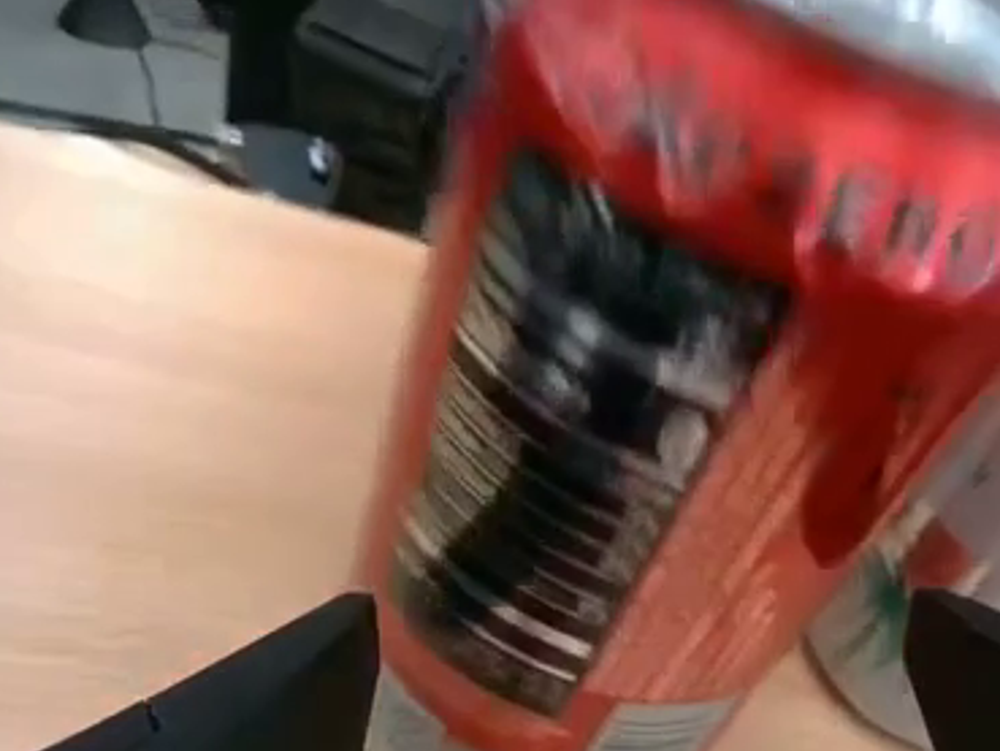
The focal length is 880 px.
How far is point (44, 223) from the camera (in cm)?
22.3
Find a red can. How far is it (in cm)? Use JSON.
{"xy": [754, 253], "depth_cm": 7.7}
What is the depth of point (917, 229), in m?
0.079
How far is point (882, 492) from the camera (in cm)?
9.7
